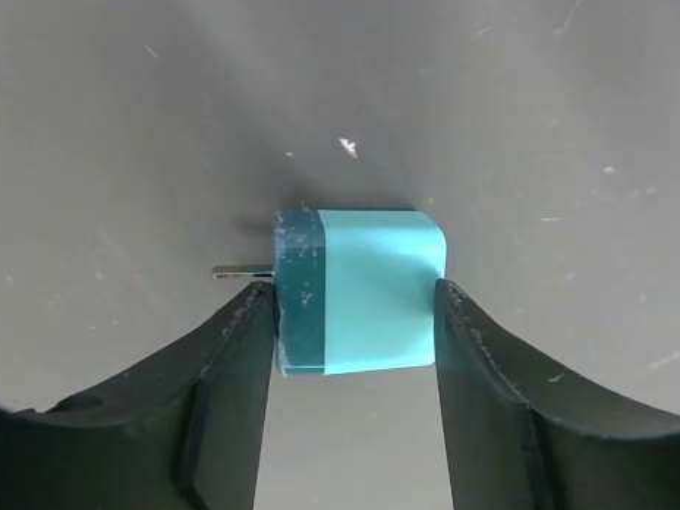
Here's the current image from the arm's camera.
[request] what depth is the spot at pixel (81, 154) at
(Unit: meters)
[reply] 0.157 m
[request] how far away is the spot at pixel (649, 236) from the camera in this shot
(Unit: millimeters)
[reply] 175 mm
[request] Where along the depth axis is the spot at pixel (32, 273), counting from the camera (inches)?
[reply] 6.6 in
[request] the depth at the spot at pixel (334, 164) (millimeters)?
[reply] 162 mm
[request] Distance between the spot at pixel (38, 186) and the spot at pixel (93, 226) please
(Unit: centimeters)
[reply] 1.8 cm
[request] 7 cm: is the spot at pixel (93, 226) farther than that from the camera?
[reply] yes
